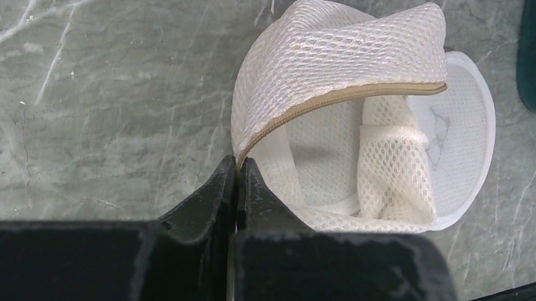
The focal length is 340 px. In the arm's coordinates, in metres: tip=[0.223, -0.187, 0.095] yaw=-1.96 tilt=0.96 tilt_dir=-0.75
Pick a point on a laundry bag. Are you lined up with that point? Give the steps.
Laundry bag: at (336, 127)
Spot straight below the gripper: (187, 146)
Error right in the picture: about 0.091 m
Error up in the picture: about 0.013 m
Picture right, in the arm's axes = (cos(yaw), sin(yaw)) = (cos(-1.96), sin(-1.96)) = (-0.379, -0.925)
Picture up, in the arm's axes = (-sin(yaw), cos(yaw)) = (0.925, -0.379)
Move = error right * picture right + error up * picture up = 0.091 * (-0.379, -0.925) + 0.013 * (0.925, -0.379) = (-0.022, -0.089) m
Goal = tip + move = (0.223, -0.187) + (-0.022, -0.089) = (0.201, -0.276) m
Length of the move = sqrt((-0.022)^2 + (-0.089)^2) = 0.092 m
Lined up (within 0.02 m)? 0.092 >= 0.02, so no
